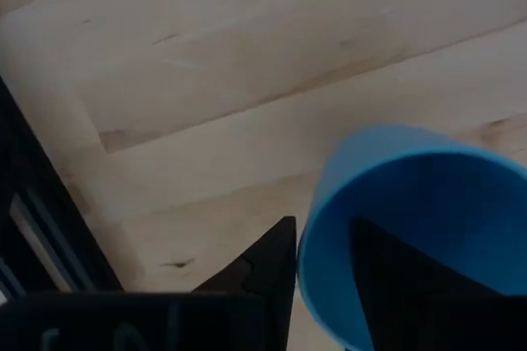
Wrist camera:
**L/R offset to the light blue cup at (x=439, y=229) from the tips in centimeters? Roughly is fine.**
6 right

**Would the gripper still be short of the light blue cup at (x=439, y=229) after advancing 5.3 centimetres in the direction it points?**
no

